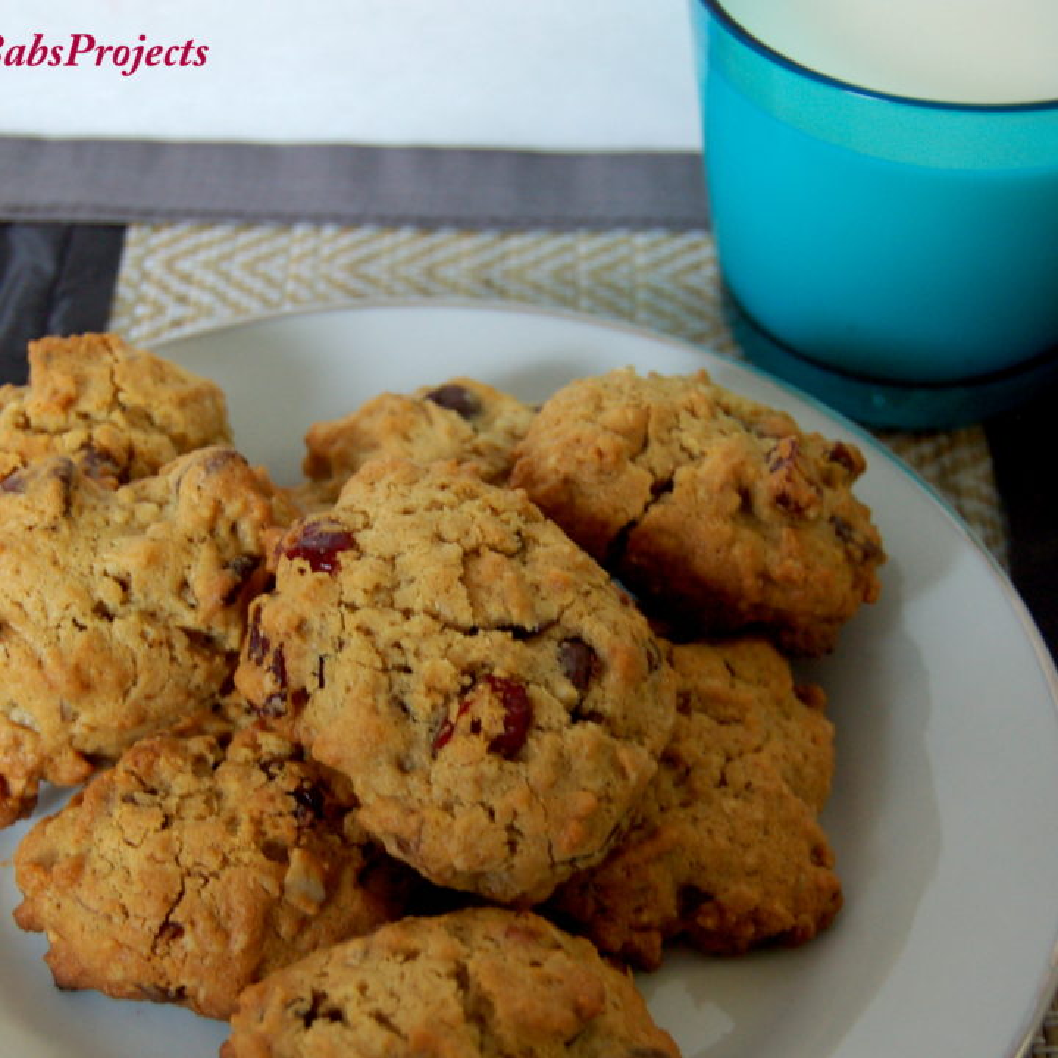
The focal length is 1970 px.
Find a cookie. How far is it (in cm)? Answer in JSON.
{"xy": [462, 678], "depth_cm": 29.3}
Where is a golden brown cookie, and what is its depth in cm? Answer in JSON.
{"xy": [450, 997], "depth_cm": 27.4}
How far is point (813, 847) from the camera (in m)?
0.32
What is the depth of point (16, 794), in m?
0.31
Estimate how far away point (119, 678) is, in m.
0.31
